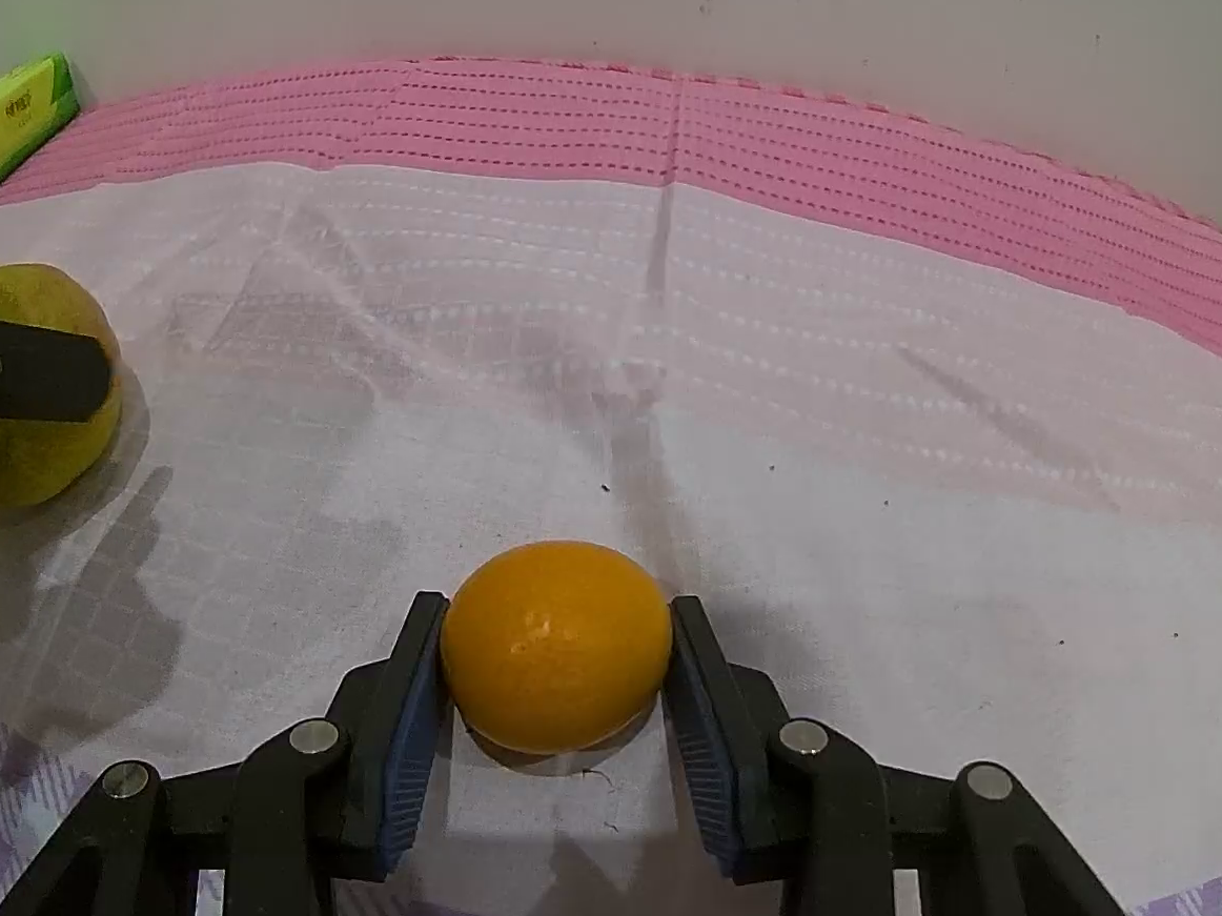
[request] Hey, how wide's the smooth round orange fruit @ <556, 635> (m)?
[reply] 0.038 metres
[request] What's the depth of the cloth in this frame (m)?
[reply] 0.156 metres
